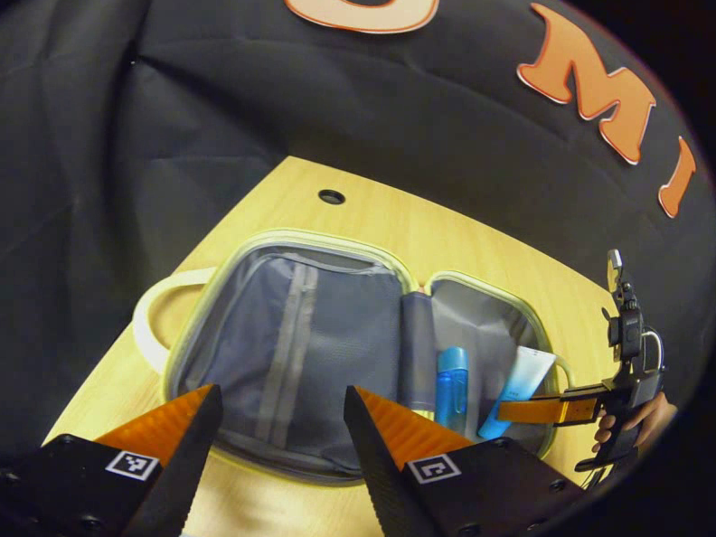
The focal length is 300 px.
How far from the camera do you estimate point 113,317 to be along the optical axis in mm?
738

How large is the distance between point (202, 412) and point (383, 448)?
79mm

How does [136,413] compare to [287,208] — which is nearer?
[136,413]

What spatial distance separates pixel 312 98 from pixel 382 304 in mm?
525

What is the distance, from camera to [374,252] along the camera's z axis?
0.390m

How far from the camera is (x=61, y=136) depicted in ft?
0.970

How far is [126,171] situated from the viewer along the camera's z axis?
1.868 ft

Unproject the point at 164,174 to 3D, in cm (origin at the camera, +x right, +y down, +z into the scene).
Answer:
(-53.1, -31.5, 64.5)

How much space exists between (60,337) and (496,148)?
4.267ft

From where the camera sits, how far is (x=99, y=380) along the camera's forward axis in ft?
0.647

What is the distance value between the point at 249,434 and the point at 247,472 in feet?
0.199

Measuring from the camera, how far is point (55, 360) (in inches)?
18.42

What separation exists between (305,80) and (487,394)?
28.40 inches

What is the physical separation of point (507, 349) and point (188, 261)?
1.650 feet

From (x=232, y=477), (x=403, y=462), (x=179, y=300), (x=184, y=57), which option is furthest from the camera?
(x=184, y=57)

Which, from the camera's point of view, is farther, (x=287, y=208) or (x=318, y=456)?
(x=287, y=208)

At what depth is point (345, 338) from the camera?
306 millimetres

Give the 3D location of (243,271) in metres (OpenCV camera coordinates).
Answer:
(-0.137, 0.004, 0.328)

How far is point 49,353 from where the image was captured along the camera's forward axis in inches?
17.28

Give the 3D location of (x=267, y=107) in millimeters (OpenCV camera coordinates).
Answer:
(-193, -446, 572)

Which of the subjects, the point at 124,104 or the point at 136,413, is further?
the point at 124,104

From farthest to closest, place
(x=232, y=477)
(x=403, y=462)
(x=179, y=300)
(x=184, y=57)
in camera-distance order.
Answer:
(x=184, y=57) → (x=179, y=300) → (x=232, y=477) → (x=403, y=462)

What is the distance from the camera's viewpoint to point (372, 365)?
287mm
